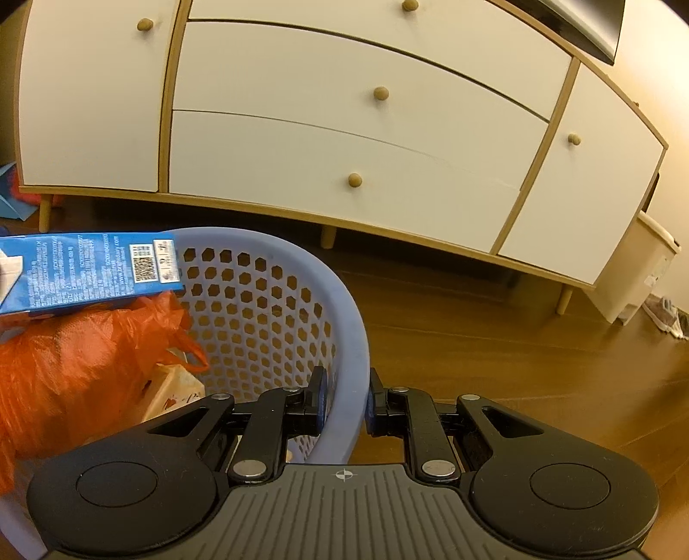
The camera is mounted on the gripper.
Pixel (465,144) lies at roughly 42.2cm from the camera.
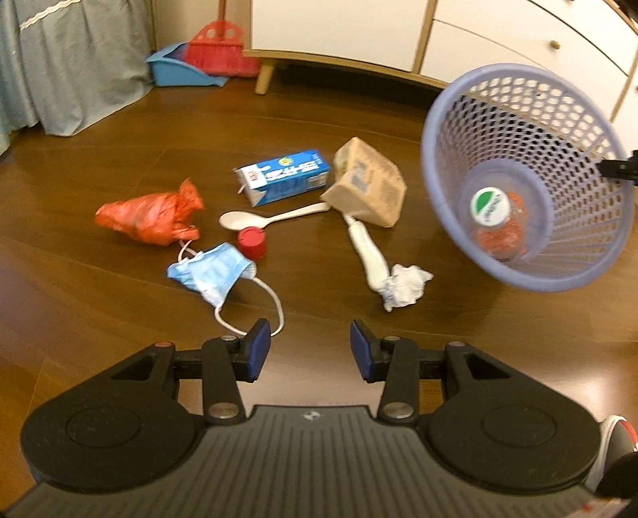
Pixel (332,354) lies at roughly 29.4cm from the camera.
